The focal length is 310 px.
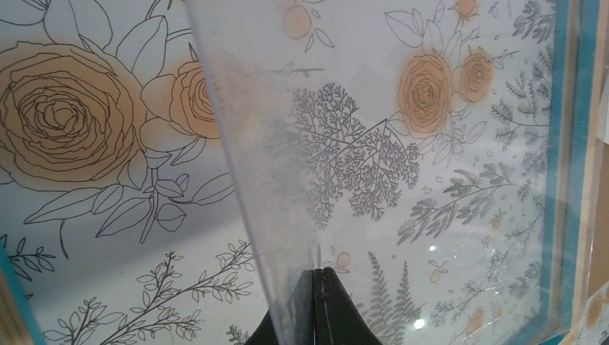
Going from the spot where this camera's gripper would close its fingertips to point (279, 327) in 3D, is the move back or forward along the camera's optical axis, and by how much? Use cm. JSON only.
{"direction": "back", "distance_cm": 3.6}

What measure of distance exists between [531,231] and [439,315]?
0.11 metres

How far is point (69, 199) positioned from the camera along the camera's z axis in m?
0.09

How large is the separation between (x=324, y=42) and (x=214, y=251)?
0.09 metres

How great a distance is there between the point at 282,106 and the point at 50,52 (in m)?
0.07

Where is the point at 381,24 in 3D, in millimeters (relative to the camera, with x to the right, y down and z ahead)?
(33, -64, 135)

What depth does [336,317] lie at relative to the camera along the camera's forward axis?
0.202ft

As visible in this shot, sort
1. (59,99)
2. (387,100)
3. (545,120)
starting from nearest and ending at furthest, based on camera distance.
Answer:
1. (59,99)
2. (387,100)
3. (545,120)

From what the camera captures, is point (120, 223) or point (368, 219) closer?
point (120, 223)

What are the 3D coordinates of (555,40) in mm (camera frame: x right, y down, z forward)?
(167, -88, 206)

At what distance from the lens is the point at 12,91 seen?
0.08 metres

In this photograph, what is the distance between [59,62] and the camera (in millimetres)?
84

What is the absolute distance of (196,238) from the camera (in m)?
0.11

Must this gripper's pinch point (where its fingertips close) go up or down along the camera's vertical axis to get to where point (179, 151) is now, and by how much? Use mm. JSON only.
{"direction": "up", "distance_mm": 41}

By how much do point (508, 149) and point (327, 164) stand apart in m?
0.14

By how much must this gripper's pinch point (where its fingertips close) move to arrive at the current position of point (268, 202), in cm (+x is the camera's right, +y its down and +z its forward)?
(-1.6, -2.3, 2.5)

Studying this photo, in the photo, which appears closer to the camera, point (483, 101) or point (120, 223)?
point (120, 223)

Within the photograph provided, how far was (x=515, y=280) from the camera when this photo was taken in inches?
9.16

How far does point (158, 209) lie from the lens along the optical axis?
0.10m

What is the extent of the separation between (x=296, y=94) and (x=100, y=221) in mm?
79

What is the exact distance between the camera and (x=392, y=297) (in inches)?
6.55

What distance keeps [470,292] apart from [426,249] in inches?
2.51

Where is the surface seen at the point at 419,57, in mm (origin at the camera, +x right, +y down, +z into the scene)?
(54, -55, 149)

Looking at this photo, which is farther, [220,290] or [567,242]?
[567,242]

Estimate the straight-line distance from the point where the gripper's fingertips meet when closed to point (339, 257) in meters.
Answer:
0.05

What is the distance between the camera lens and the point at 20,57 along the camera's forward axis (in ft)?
0.26

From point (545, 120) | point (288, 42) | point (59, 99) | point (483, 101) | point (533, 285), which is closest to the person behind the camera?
point (59, 99)
